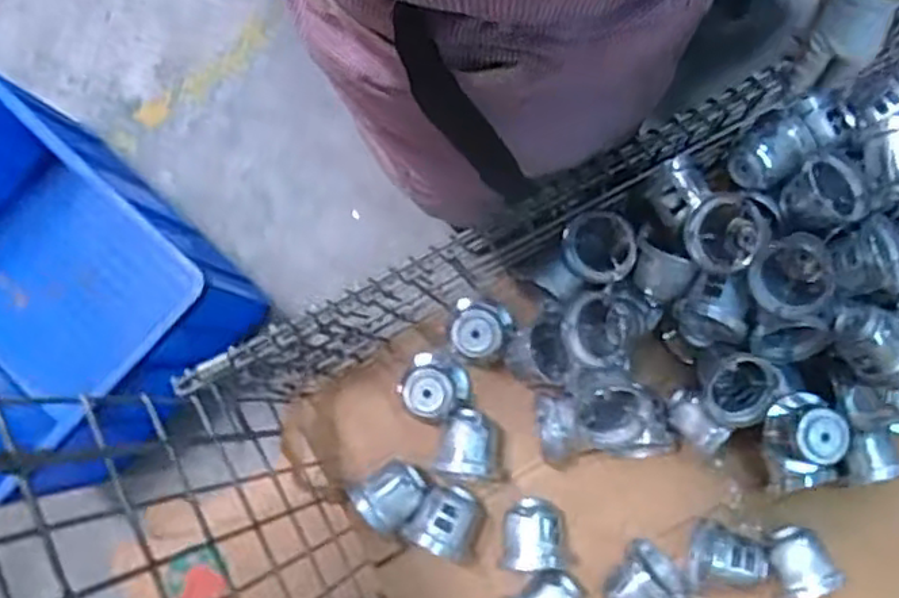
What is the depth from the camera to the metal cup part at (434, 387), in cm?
103.7
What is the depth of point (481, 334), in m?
1.003
